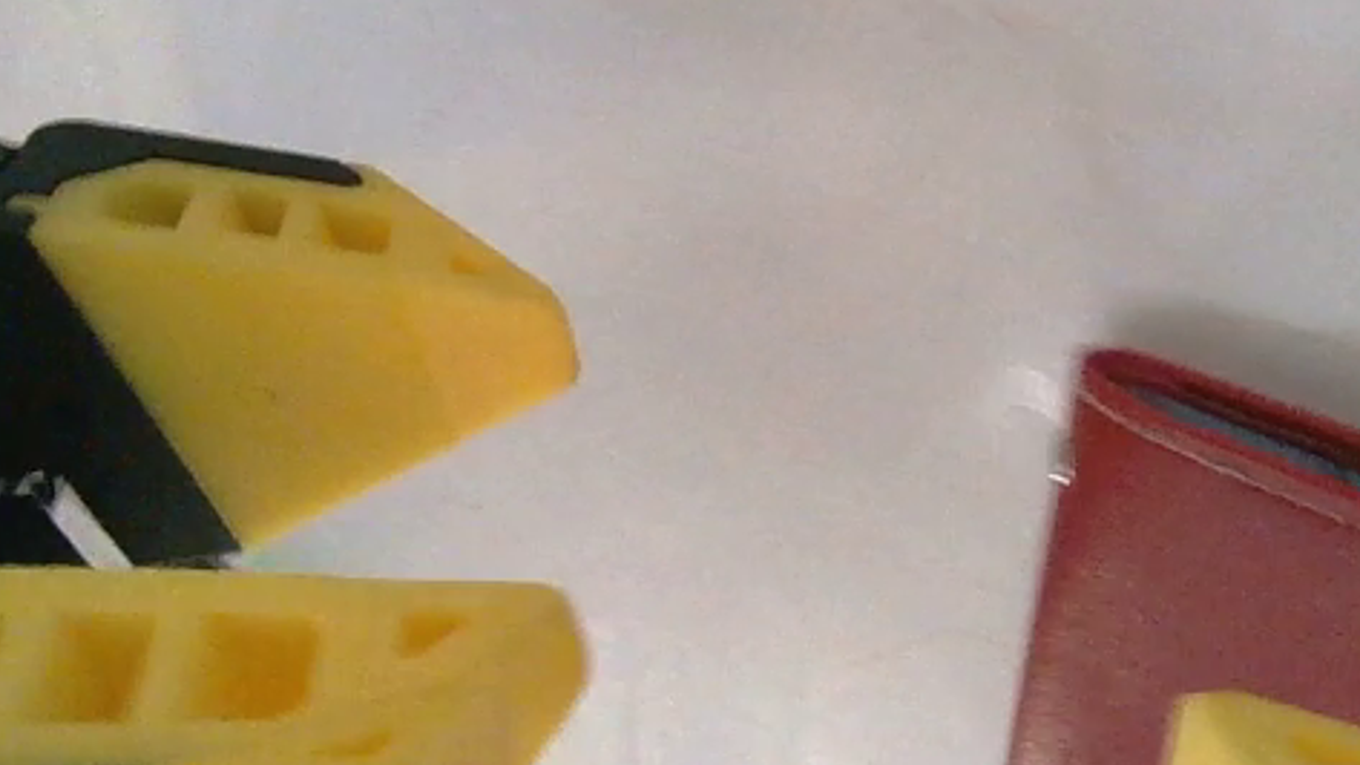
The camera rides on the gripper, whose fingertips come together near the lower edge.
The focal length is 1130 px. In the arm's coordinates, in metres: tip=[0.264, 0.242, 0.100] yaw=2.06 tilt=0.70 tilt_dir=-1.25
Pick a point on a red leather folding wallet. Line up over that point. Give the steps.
Red leather folding wallet: at (1246, 544)
Going straight down, the gripper lands at: (1196, 444)
Error right in the picture ≈ 0.008 m
Error up in the picture ≈ -0.012 m
Picture right, in the arm's axes = (cos(yaw), sin(yaw)) = (cos(2.06), sin(2.06)) = (-0.470, 0.883)
Picture up, in the arm's axes = (-sin(yaw), cos(yaw)) = (-0.883, -0.470)
Move = error right * picture right + error up * picture up = 0.008 * (-0.470, 0.883) + (-0.012) * (-0.883, -0.470) = (0.007, 0.013) m
New position = tip + move = (0.264, 0.242) + (0.007, 0.013) = (0.271, 0.255) m
Length of the move = sqrt(0.007^2 + 0.013^2) = 0.015 m
Lined up before moving (within 0.02 m)? 0.015 < 0.02, so yes
